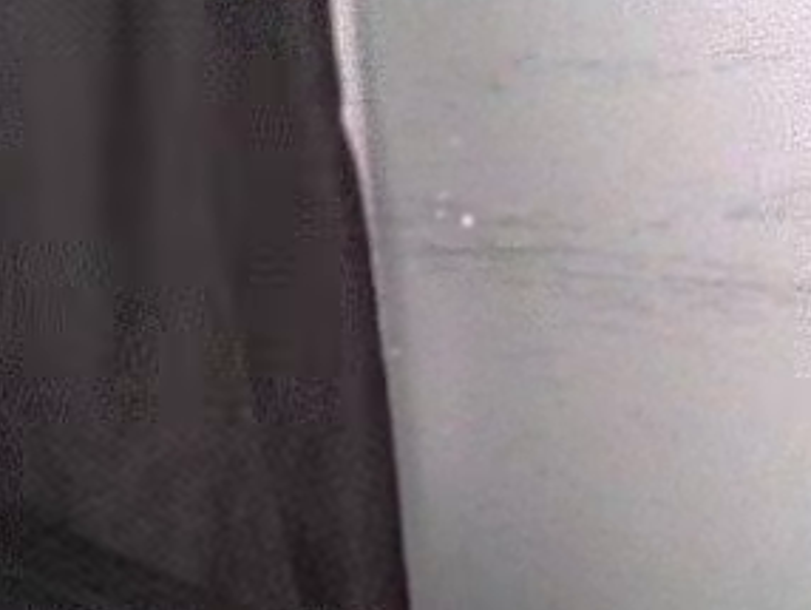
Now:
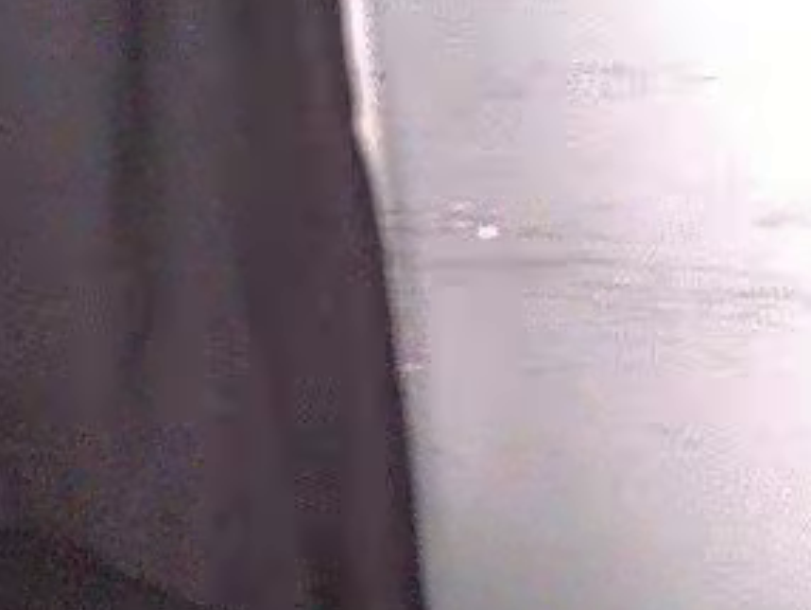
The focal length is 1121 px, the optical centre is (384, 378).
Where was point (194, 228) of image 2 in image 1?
[183, 215]
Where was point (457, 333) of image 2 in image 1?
[440, 318]
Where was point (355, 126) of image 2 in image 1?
[341, 116]
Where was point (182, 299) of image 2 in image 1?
[172, 284]
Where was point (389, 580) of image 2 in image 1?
[373, 558]
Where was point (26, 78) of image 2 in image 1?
[20, 68]
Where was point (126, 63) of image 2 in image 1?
[117, 55]
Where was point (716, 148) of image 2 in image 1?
[688, 141]
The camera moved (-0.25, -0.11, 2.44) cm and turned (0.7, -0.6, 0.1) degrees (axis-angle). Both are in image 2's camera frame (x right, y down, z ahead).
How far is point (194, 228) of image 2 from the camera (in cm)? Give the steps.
Same point in image 1: (183, 215)
Lens distortion: small
Without the rotation = (183, 215) rotated by (-0.7, 0.6, -0.1) degrees = (195, 230)
Parallax in y = 230 - 228 = 2 px, too small to triangulate
Estimated depth ≈ 81.0 cm
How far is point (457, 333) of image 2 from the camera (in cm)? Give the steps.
Same point in image 1: (440, 318)
Lens distortion: small
Without the rotation = (440, 318) rotated by (-0.7, 0.6, -0.1) degrees = (452, 332)
Parallax in x = 452 - 457 = -5 px, too small to triangulate
Estimated depth ≈ 85.1 cm
